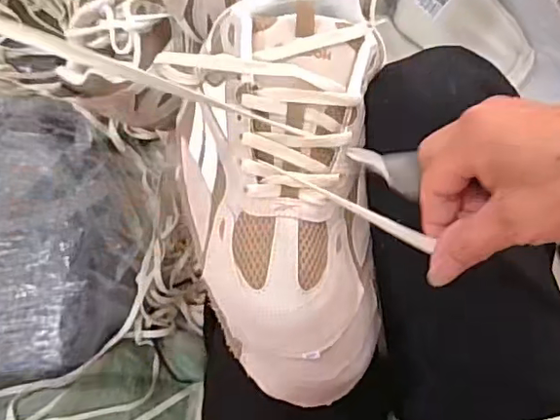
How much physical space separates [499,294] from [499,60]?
0.212 m

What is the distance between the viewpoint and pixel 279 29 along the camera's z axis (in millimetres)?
337

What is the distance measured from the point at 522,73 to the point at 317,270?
29.2 centimetres

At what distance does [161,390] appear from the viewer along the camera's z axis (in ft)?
2.330

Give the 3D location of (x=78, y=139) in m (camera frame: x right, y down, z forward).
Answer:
(-0.253, -0.095, 0.772)

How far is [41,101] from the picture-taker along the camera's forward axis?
77.5 cm

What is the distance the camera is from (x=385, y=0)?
47.8cm

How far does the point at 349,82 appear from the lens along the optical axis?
0.337 metres

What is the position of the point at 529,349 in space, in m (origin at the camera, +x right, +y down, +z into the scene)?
(0.191, 0.106, 0.404)

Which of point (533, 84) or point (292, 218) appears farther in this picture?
point (533, 84)

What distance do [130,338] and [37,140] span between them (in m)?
0.272

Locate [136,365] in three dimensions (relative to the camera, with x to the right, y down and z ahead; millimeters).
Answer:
(-160, 181, 710)

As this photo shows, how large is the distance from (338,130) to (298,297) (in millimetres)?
104

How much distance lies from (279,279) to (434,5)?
0.289 m

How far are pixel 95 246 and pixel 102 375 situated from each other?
14.8 cm

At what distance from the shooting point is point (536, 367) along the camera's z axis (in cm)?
40.0

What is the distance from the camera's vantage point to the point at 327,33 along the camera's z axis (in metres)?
0.334

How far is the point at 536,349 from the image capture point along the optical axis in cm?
40.0

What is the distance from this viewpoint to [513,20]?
1.464 feet

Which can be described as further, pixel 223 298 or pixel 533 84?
pixel 533 84

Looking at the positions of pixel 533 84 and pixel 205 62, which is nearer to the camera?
pixel 205 62
